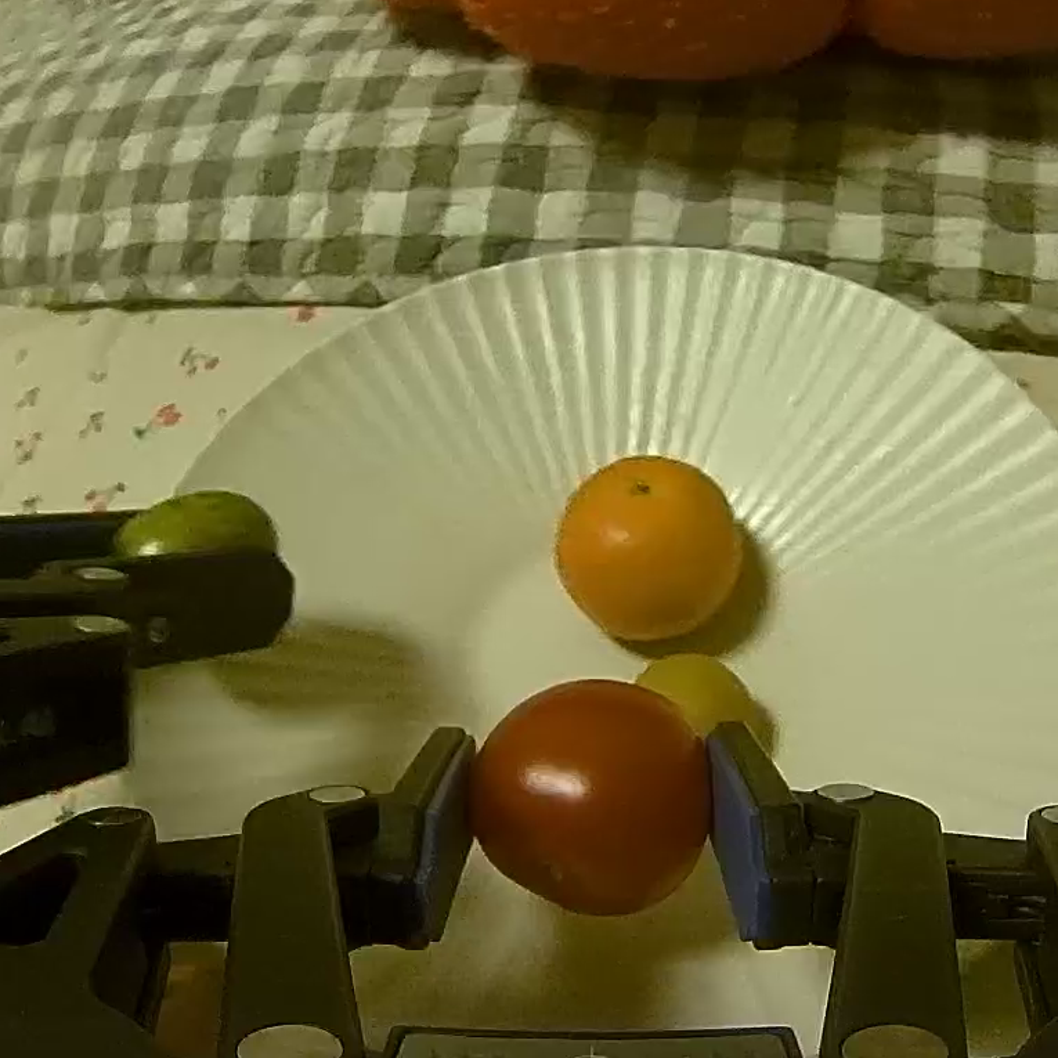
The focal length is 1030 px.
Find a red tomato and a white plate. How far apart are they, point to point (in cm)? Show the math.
Red tomato: pixel (589, 790), depth ~ 12.3 cm
White plate: pixel (942, 641), depth ~ 20.8 cm
Offset across the image ~ 7.4 cm
Depth offset = 20.8 - 12.3 = 8.5 cm
Total distance = sqrt(offset across the image**2 + depth offset**2) = sqrt(7.4**2 + 8.5**2) = 11.3 cm
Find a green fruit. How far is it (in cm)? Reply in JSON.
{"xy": [190, 522], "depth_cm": 18.2}
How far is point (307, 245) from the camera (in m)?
0.342
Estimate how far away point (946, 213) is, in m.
0.288
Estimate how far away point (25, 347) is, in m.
0.378
